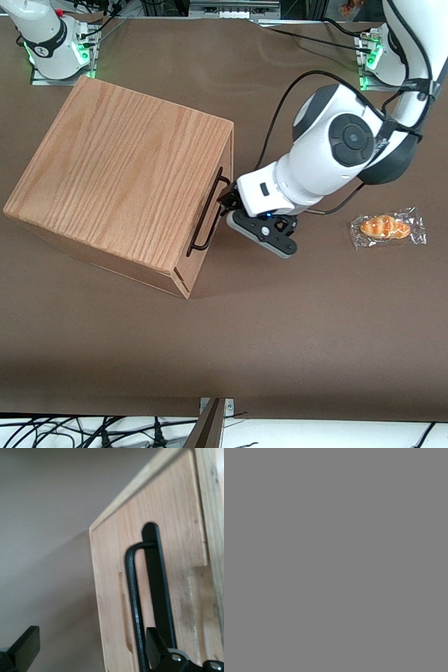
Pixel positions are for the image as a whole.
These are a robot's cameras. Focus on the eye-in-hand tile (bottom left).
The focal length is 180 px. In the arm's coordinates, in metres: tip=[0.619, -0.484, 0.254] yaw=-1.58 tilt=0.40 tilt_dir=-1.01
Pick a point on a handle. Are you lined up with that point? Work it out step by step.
Handle: pixel (133, 592)
Where the gripper would land: (60, 592)
Offset right in the picture: about 0.037 m
Offset up in the picture: about 0.024 m
Picture right, in the arm's axes = (cos(yaw), sin(yaw)) = (cos(-1.58), sin(-1.58)) = (-0.009, -1.000)
Picture up, in the arm's axes = (-sin(yaw), cos(yaw)) = (1.000, -0.009)
Move = offset right * picture right + offset up * picture up = 0.037 * (-0.009, -1.000) + 0.024 * (1.000, -0.009) = (0.024, -0.037) m
New position = tip + move = (0.619, -0.484) + (0.024, -0.037) = (0.643, -0.521) m
Distance to move = sqrt(0.024^2 + (-0.037)^2) = 0.044 m
Lined up (within 0.02 m)? 0.044 >= 0.02, so no
